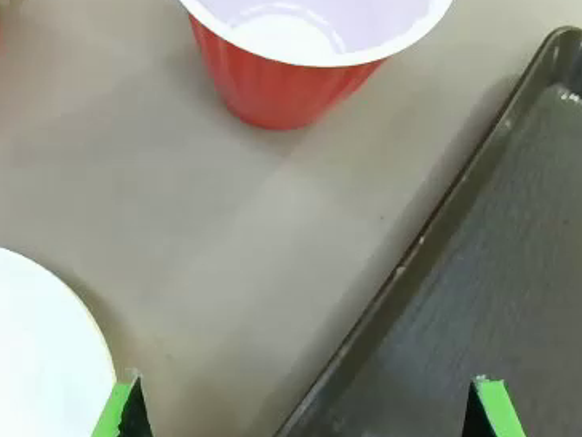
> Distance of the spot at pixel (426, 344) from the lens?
25.1 centimetres
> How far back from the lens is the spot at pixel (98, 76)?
26.0 centimetres
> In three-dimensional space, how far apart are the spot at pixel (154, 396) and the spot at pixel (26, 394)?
6.5 centimetres
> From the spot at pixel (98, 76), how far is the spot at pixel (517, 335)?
23.3 centimetres
